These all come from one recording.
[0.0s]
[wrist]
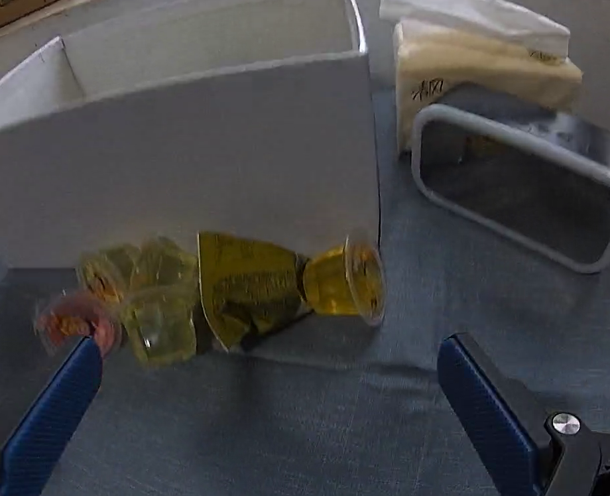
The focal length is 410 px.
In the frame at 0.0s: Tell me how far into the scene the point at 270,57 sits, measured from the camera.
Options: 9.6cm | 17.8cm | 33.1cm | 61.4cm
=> 33.1cm
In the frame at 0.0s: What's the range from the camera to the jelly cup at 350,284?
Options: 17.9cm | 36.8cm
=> 17.9cm
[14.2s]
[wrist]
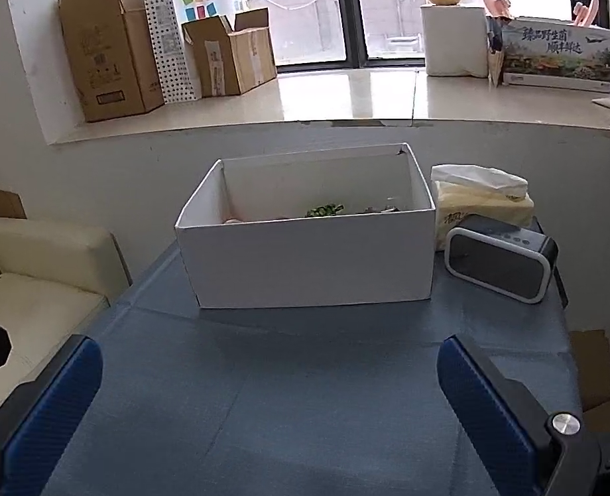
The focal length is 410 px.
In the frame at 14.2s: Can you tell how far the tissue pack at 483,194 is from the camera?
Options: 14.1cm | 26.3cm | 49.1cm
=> 49.1cm
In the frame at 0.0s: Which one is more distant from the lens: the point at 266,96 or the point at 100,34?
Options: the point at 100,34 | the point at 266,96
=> the point at 100,34
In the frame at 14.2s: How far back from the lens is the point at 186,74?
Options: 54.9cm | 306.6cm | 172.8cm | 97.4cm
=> 97.4cm
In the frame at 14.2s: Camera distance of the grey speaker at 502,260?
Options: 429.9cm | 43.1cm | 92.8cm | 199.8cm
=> 43.1cm
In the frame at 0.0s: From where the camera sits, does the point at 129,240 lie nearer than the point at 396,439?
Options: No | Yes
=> No
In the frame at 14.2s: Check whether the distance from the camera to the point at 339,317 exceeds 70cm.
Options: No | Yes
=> No
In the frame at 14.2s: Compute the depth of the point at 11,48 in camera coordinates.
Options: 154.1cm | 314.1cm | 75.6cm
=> 75.6cm
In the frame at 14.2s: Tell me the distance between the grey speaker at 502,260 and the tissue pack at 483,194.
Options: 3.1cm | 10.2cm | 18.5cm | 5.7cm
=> 10.2cm
